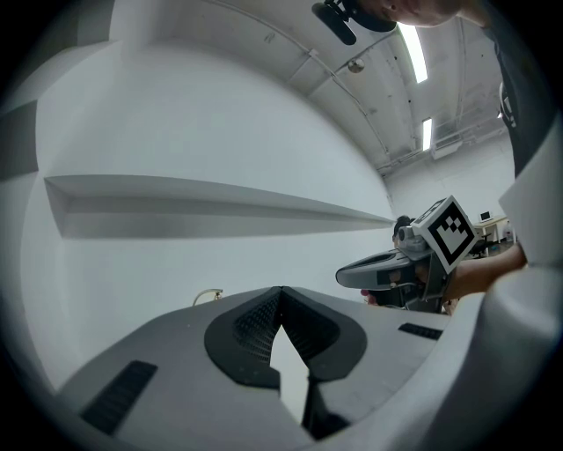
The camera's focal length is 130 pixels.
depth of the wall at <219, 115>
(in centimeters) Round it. The wall at <219, 115> sits about 45cm away.
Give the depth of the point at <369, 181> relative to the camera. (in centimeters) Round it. The point at <369, 181> sits about 184cm away.
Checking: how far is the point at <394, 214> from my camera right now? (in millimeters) Roughly 3108mm from the viewpoint.
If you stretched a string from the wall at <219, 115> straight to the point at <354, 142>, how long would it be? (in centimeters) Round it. Close to 267cm.
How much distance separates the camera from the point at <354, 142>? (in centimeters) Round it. It's roughly 217cm from the lens.
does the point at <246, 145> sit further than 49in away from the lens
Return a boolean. false
